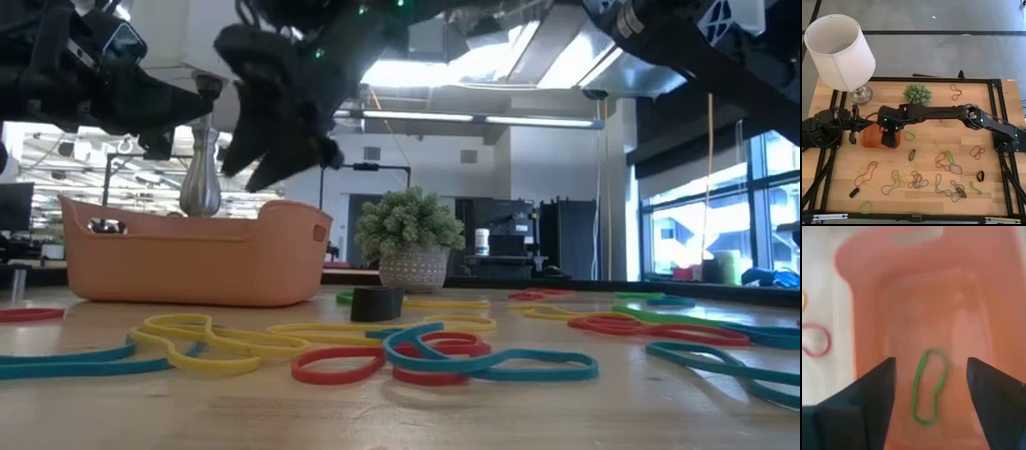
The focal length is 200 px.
Prompt: What is the distance between the bin at <962, 307> and pixel <996, 376>, measured point to point? No need to be exact.
Response: 14 centimetres

Prompt: Estimate depth: the bin at <962, 307>. No need to be exact.
Response: 21 centimetres

Prompt: When you look at this picture and think about how far things are from the camera, which would you say is nearer, pixel <873, 346> or pixel <853, 236>?
Response: pixel <853, 236>

Prompt: Distance of pixel <997, 352> from camera < 10 centimetres?
Response: no

Prompt: Which has the larger depth value, pixel <996, 376> or pixel <951, 362>?
Response: pixel <951, 362>

Prompt: What distance is pixel <864, 282> from the camera at? No need to be exact.
Response: 20 centimetres

